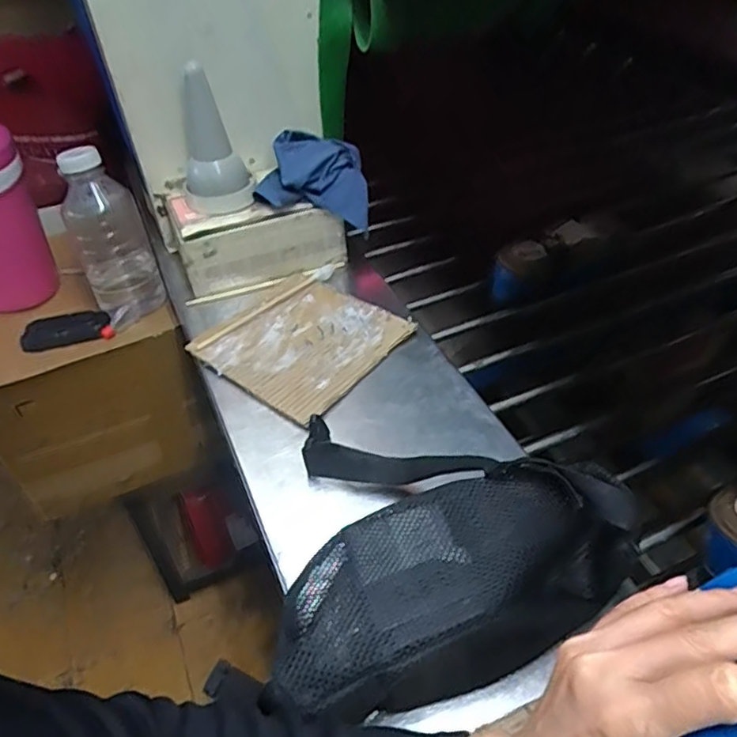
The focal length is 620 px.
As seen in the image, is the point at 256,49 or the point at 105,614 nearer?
the point at 256,49

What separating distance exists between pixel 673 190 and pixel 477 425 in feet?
2.126

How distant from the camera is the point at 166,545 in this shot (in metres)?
1.275

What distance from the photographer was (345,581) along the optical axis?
1.308 ft

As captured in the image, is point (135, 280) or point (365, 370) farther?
point (135, 280)

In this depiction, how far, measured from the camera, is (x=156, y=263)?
86.9 centimetres

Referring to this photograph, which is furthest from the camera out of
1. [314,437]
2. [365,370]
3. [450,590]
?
[365,370]

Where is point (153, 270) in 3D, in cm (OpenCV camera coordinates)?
(-30.1, -13.6, 86.2)

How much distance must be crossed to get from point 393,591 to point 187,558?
39.59 inches

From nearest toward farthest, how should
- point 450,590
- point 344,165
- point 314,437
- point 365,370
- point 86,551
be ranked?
point 450,590, point 314,437, point 365,370, point 344,165, point 86,551

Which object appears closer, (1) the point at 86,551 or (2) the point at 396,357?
(2) the point at 396,357

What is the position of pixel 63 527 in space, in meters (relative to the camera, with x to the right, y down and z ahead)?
(-0.709, 0.369, 1.436)

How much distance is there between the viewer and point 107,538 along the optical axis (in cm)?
141.7

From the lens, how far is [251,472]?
0.551 meters

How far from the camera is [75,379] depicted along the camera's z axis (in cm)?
82.1

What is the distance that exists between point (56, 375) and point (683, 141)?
1033 millimetres

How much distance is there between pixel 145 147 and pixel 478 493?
61.8 cm

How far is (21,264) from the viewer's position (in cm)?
90.4

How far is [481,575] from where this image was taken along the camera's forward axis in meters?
0.386

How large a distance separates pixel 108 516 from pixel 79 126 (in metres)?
0.882

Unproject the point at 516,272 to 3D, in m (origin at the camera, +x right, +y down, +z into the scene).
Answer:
(0.183, -0.119, 0.763)

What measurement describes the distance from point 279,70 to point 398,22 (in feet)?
0.520

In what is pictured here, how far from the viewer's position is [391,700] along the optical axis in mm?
372
